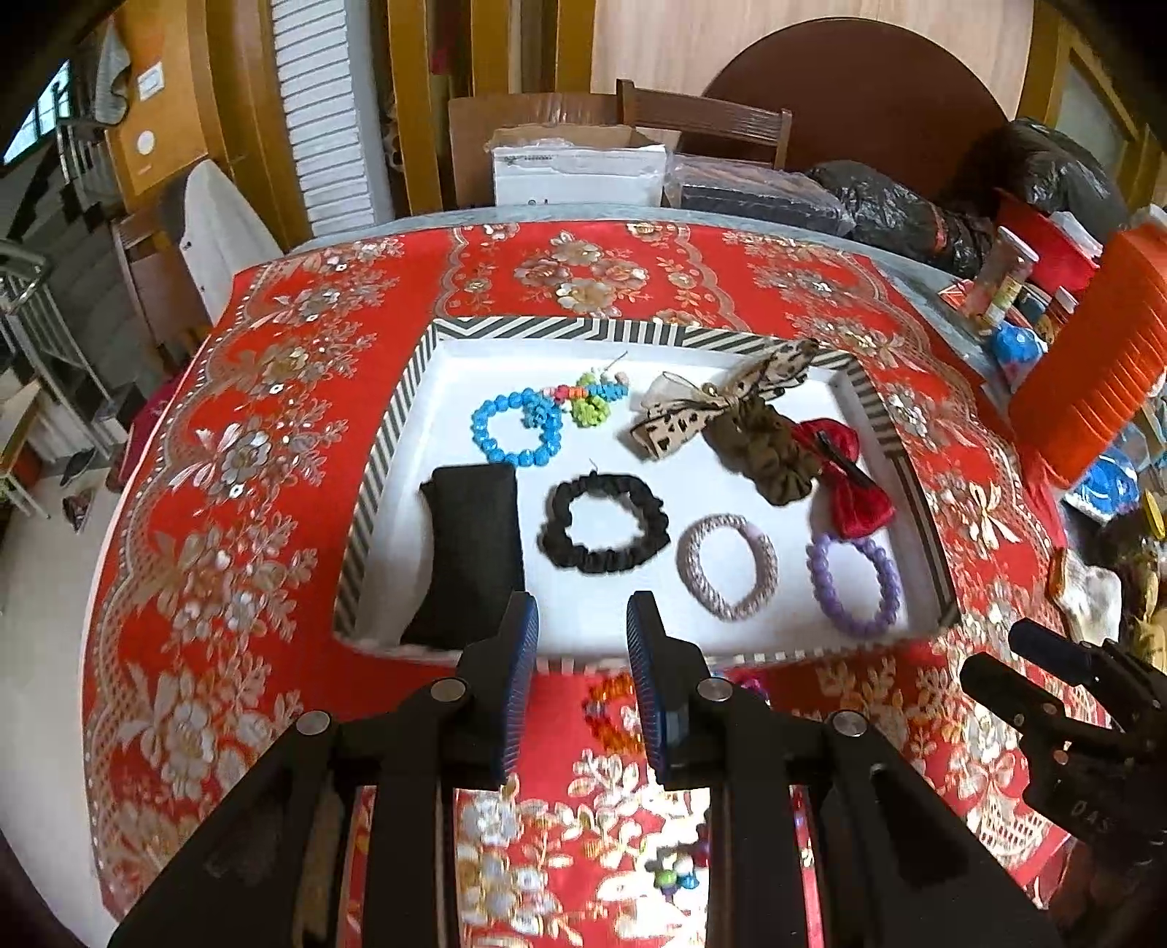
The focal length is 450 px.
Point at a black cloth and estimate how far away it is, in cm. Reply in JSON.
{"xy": [472, 502], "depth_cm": 21.9}
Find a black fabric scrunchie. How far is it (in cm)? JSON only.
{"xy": [561, 551], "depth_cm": 22.9}
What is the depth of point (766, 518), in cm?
25.4
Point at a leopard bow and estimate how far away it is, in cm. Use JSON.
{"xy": [675, 406], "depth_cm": 27.3}
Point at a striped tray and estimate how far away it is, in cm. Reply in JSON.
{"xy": [464, 360], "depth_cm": 31.7}
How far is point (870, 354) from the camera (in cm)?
36.9
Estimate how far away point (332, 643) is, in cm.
20.2
